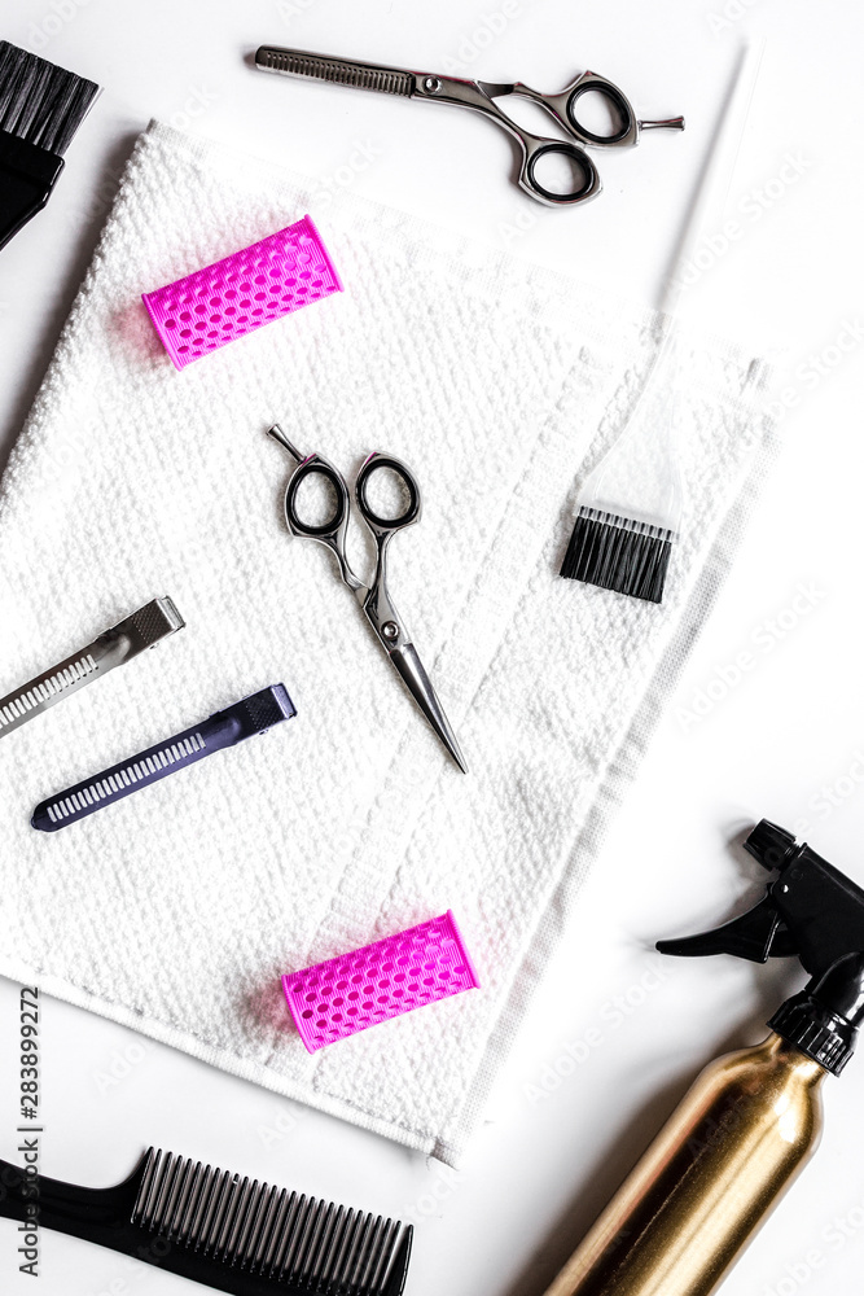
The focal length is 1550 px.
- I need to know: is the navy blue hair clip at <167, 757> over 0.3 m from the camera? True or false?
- true
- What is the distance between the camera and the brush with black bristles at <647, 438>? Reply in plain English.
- From the lens, the brush with black bristles at <647, 438> is about 0.601 m away.
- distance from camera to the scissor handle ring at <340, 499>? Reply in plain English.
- In this image, the depth of the scissor handle ring at <340, 499> is roughly 0.596 m.
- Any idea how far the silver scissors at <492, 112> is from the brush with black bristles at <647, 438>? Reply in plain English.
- The straight-line distance between the silver scissors at <492, 112> and the brush with black bristles at <647, 438> is 0.140 m.
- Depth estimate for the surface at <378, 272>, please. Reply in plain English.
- In camera coordinates, the surface at <378, 272> has a depth of 0.601 m.
